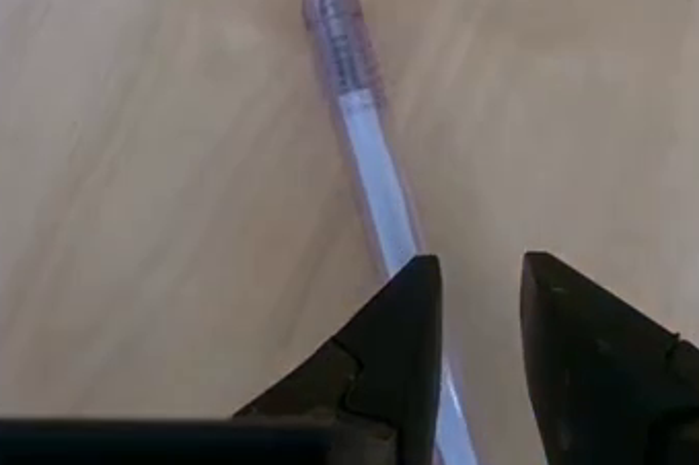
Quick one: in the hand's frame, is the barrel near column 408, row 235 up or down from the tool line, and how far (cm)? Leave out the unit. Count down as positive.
-0.6
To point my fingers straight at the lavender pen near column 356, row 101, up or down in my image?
up
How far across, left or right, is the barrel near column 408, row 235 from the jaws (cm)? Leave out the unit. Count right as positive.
-0.9
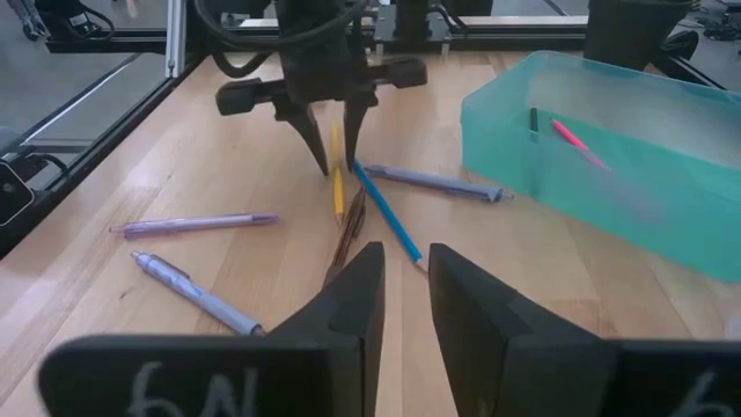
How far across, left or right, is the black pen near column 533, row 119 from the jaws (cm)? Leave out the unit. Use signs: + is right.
18.4
